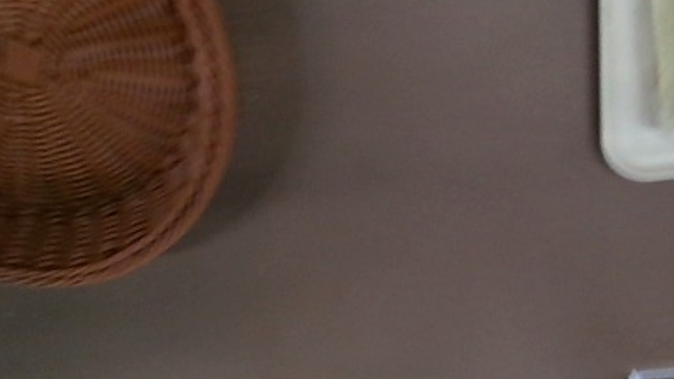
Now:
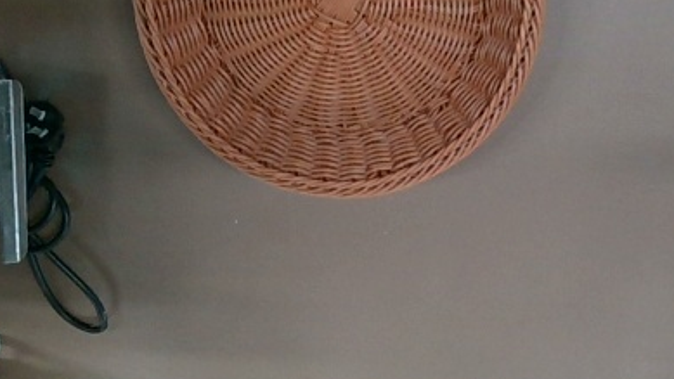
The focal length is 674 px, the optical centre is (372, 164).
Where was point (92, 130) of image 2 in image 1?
out of view
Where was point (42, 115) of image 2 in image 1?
out of view
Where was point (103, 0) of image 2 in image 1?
out of view
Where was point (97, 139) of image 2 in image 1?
out of view
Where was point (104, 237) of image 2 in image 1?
out of view
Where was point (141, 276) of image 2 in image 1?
out of view
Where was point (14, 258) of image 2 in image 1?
out of view
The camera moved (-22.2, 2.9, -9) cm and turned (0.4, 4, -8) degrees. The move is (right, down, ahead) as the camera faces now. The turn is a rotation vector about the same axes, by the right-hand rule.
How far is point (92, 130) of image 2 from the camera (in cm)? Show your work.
Same point in image 1: out of view, so can't triangulate
Depth by eye: about 57.8 cm
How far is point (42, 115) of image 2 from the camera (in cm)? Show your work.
Same point in image 1: out of view, so can't triangulate
Depth by eye: about 54.8 cm
